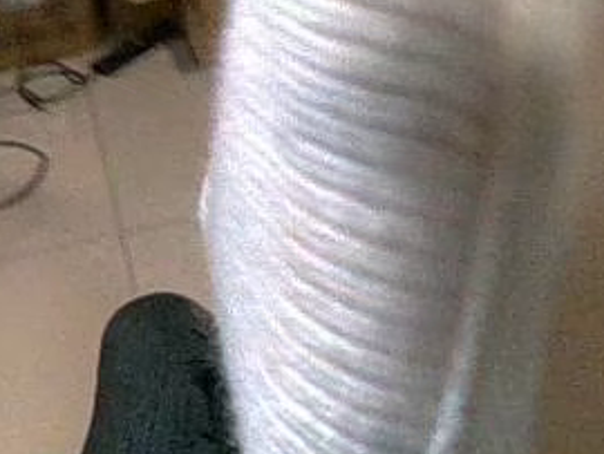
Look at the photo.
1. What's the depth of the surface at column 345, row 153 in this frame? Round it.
6cm
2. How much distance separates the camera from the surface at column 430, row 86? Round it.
6cm
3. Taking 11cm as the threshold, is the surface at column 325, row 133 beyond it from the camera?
no
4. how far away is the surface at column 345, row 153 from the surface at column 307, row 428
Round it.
2cm
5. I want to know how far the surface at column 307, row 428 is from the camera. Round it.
6cm
